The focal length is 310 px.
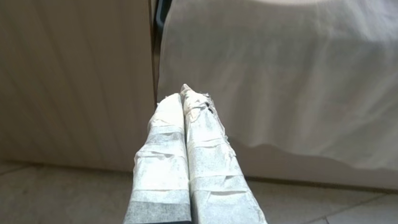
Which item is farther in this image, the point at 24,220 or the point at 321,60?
the point at 24,220

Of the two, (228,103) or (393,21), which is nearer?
(393,21)

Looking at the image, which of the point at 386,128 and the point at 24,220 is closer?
the point at 386,128

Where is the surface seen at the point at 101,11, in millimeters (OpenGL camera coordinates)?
(-107, 110, -329)

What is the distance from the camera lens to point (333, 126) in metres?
0.510

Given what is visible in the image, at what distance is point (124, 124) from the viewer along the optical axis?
0.510 metres

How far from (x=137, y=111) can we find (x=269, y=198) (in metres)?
0.424

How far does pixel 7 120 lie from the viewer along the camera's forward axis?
0.520 m

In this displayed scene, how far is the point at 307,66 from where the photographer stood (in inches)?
15.96

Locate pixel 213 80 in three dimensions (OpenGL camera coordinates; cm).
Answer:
(1.7, 4.2, -42.1)

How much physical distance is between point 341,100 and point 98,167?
0.509m

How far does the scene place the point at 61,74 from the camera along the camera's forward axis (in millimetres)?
413

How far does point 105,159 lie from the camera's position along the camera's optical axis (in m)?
0.647

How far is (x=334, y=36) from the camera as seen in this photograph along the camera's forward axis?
372 millimetres

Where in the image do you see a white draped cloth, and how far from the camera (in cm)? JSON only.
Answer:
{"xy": [309, 88], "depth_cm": 43.9}

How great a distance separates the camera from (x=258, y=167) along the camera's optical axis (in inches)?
26.73

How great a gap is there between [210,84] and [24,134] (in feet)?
1.281

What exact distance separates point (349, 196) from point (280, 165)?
9.13 inches
